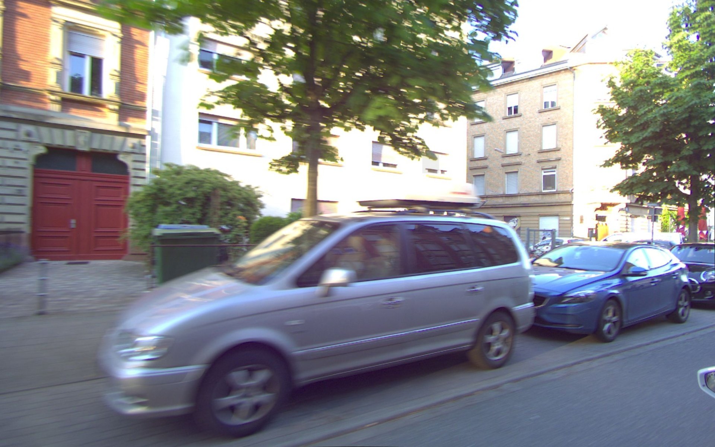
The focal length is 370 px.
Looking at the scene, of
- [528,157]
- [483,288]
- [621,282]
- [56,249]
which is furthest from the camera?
[528,157]

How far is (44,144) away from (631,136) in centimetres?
1924

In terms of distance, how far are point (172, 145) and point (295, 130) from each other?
989 cm

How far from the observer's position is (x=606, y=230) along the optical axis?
29479mm

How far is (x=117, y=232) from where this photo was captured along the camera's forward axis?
1269cm

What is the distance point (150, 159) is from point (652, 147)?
1712 cm

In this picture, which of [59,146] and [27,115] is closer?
[27,115]

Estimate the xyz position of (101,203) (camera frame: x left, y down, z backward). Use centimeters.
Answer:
(879, -74, -1246)

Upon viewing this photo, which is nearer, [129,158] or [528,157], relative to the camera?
[129,158]

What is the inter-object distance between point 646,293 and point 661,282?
1.99 feet

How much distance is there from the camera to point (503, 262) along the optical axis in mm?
4353

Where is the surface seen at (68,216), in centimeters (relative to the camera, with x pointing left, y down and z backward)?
(955, -30, -1200)

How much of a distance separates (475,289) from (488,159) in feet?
109

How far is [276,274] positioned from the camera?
2.98 metres

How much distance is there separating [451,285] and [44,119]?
44.6ft

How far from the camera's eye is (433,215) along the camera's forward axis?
4.10 metres

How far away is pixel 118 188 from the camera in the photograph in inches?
499

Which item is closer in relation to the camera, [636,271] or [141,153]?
[636,271]

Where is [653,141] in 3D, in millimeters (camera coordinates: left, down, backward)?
(-9776, -2707, -12224)

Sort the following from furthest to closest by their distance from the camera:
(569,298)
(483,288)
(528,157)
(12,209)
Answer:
(528,157) → (12,209) → (569,298) → (483,288)

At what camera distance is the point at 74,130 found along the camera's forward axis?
11.7 meters

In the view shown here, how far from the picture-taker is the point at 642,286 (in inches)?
233

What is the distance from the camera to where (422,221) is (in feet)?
13.3
